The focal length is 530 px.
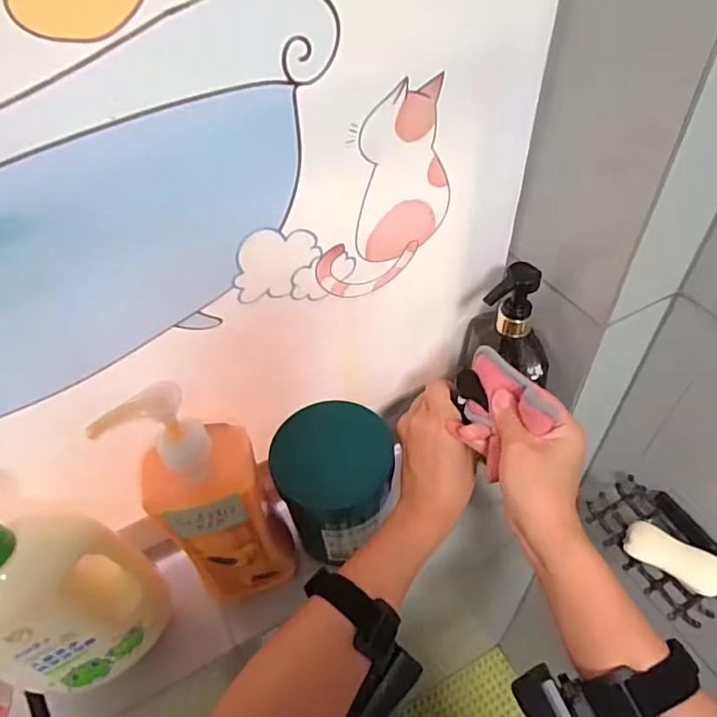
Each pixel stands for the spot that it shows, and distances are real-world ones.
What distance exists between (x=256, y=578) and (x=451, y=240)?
35.4 centimetres

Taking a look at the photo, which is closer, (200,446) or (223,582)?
(200,446)

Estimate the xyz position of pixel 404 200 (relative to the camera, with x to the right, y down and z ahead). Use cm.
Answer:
(3.4, -11.7, 39.0)

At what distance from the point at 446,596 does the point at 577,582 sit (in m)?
1.023

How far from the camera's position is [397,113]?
0.335 m

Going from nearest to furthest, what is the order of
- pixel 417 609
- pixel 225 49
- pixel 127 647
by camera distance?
pixel 225 49, pixel 127 647, pixel 417 609

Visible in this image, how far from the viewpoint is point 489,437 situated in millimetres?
417

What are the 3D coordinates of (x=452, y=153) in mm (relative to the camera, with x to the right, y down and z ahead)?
(68, -148, 380)

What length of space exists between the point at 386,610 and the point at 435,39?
373mm

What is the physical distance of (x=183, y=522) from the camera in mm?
393

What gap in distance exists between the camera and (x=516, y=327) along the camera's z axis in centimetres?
48.0

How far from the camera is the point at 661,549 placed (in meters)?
0.532

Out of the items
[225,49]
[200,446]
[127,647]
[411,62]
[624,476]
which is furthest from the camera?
[624,476]

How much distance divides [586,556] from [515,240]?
0.276m

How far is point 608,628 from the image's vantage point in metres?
0.330

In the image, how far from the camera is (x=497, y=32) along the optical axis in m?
0.332

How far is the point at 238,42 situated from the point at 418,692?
133.2cm

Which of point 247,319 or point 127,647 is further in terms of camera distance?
point 127,647

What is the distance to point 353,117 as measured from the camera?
0.321 meters

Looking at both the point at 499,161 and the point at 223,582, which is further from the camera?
the point at 223,582

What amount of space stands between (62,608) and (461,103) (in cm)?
45.6

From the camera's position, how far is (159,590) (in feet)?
1.536

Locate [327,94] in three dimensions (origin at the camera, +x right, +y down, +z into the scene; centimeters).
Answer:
(-1.8, -15.2, 30.2)
